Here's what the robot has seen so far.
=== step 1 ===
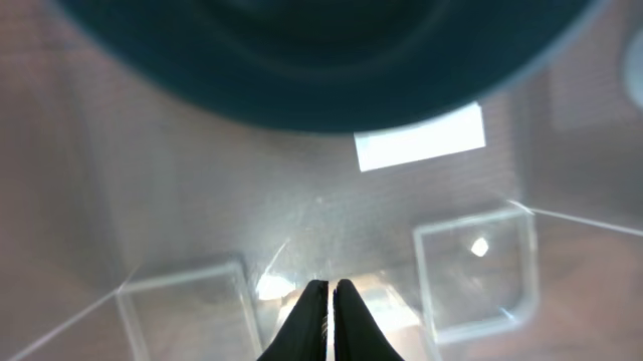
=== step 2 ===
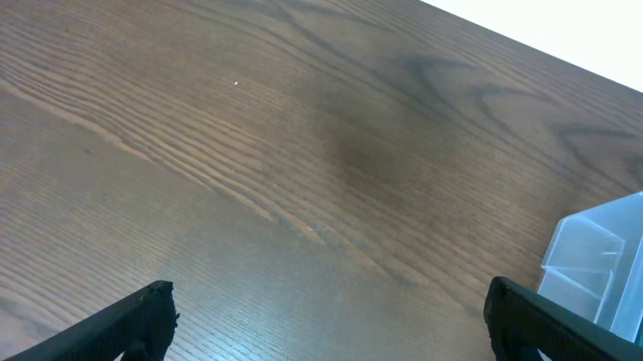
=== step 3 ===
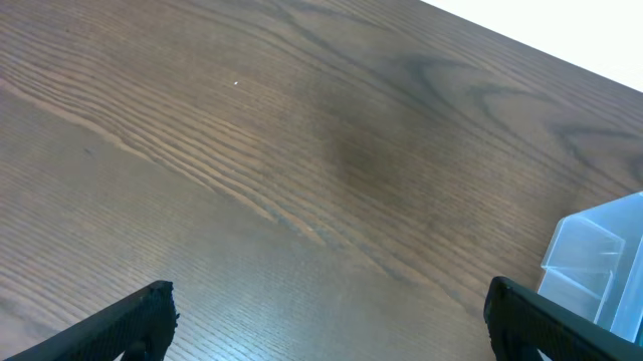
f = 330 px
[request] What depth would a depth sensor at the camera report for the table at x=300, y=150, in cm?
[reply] 37.9 cm.
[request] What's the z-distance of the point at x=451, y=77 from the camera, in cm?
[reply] 41.5 cm.
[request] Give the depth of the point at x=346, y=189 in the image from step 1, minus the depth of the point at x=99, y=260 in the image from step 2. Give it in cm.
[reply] -15.3 cm.
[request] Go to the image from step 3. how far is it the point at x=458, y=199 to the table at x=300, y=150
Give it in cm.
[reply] 19.1 cm.
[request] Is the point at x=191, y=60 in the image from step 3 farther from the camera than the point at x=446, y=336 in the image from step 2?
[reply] Yes.
